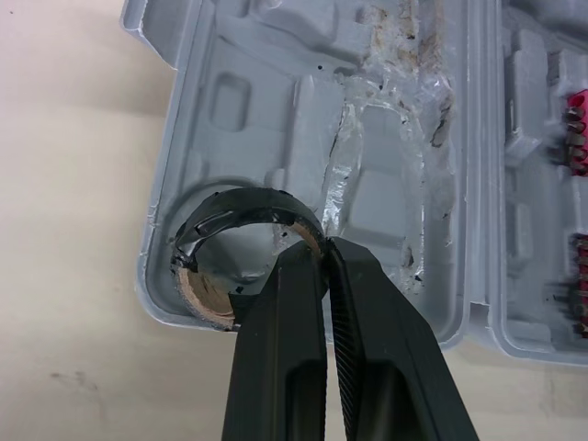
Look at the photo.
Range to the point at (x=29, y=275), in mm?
118
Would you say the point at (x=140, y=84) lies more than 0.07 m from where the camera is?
yep
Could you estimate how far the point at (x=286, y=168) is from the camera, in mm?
133
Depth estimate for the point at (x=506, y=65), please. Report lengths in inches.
6.9
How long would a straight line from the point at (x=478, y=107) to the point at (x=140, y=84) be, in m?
0.142
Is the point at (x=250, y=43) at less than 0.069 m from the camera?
nope
